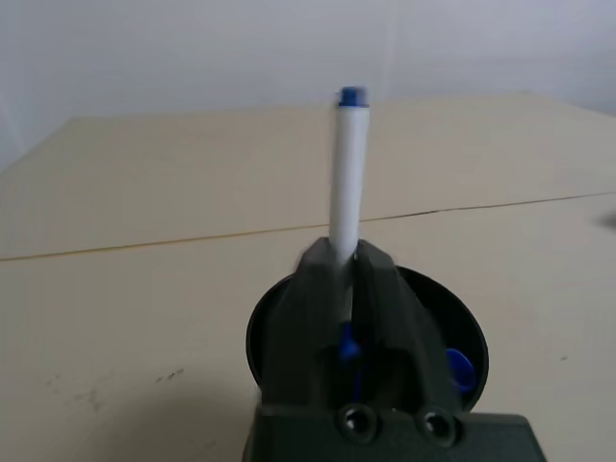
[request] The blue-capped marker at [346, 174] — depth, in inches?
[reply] 4.5 inches
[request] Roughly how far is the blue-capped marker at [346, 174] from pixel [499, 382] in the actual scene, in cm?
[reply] 20.0 centimetres
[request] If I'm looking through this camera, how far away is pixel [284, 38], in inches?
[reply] 33.4 inches
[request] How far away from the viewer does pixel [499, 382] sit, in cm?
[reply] 23.8 centimetres
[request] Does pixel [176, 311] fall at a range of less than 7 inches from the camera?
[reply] No
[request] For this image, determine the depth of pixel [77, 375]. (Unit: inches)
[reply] 10.2 inches
